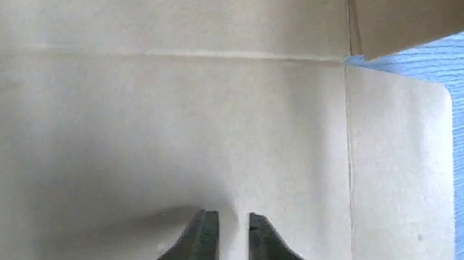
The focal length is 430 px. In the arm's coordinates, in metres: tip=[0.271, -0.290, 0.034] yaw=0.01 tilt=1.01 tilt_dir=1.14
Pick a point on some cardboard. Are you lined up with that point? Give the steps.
Cardboard: pixel (111, 71)
Going straight down, the gripper lands at: (208, 220)
Offset right in the picture ≈ -0.037 m
Offset up in the picture ≈ 0.051 m
Picture right, in the arm's axes = (cos(yaw), sin(yaw)) = (cos(0.01), sin(0.01)) = (1.000, 0.010)
Picture up, in the arm's axes = (-sin(yaw), cos(yaw)) = (-0.010, 1.000)
Move = offset right × picture right + offset up × picture up = -0.037 × (1.000, 0.010) + 0.051 × (-0.010, 1.000) = (-0.038, 0.051) m
New position = tip + move = (0.271, -0.290) + (-0.038, 0.051) = (0.233, -0.239) m
Length of the move = √((-0.038)² + 0.051²) = 0.064 m
Lined up (within 0.02 m)? 0.064 ≥ 0.02, so no
